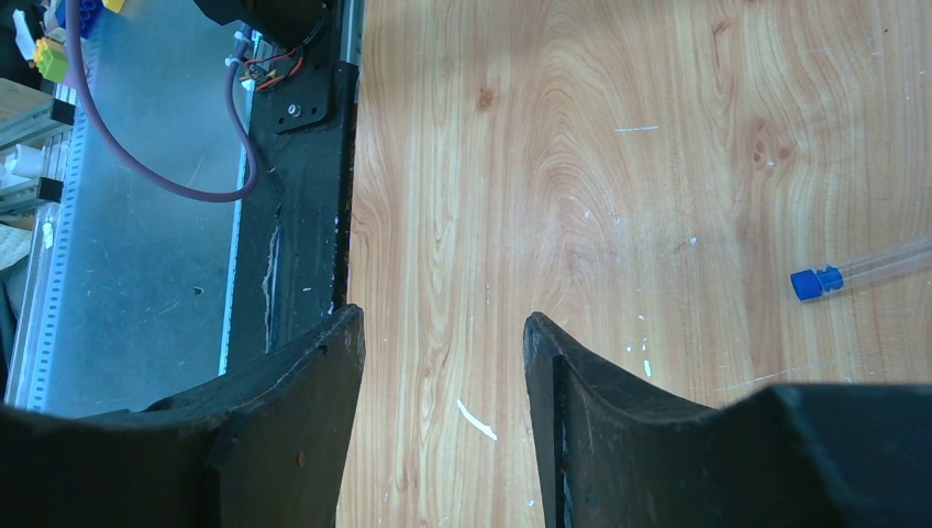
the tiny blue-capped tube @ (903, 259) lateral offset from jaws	20 cm to the right
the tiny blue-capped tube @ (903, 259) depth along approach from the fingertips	5 cm
